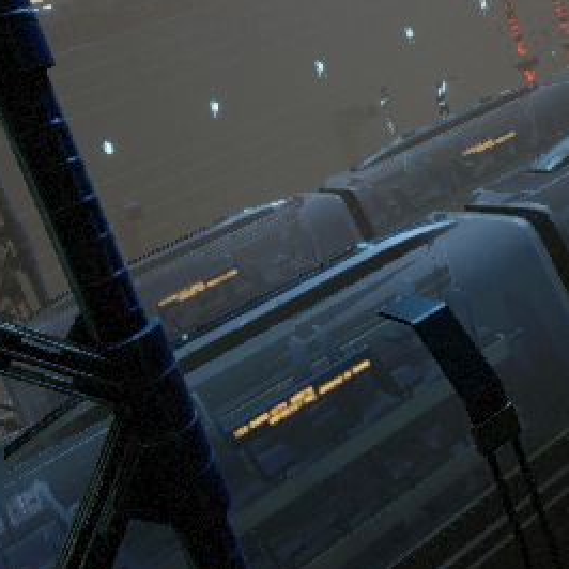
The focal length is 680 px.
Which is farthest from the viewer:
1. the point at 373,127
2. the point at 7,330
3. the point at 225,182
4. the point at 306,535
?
the point at 373,127

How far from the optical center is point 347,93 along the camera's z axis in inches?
1364

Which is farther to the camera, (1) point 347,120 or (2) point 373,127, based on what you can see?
(2) point 373,127

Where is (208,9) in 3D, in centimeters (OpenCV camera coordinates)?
(-365, -1326, 3098)

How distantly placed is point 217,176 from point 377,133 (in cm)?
929

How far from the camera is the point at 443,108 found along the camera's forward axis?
74.6ft

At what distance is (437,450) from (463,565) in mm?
2060

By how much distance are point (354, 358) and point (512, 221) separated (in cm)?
321

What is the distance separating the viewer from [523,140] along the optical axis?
1795 centimetres

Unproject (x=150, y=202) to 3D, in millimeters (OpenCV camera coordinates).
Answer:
(-6147, -3962, 31256)

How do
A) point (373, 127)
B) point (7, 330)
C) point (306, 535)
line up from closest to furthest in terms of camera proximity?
point (7, 330)
point (306, 535)
point (373, 127)

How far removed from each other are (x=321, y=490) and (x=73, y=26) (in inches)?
992

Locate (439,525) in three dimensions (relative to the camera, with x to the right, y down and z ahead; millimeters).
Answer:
(1840, 2738, 8854)

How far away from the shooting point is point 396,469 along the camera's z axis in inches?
425

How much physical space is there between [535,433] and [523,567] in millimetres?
2127

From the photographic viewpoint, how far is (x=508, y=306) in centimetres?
1064

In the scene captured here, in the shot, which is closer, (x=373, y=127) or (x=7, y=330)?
(x=7, y=330)

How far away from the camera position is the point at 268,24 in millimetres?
32383

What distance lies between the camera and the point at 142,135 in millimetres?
30825

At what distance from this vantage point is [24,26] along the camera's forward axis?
12.2 feet

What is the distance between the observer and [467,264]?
11.0m

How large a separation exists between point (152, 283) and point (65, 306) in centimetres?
252
